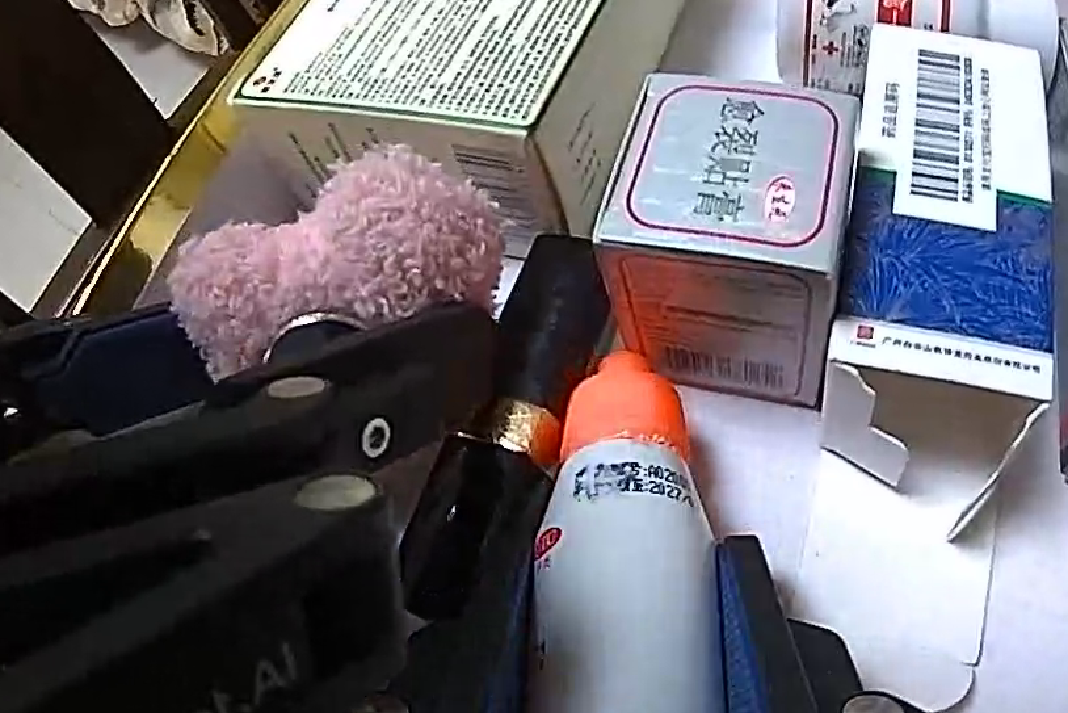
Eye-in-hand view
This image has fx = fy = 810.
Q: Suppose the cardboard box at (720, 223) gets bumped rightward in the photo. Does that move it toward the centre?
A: no
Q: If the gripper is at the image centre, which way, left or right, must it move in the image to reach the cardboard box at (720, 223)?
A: right
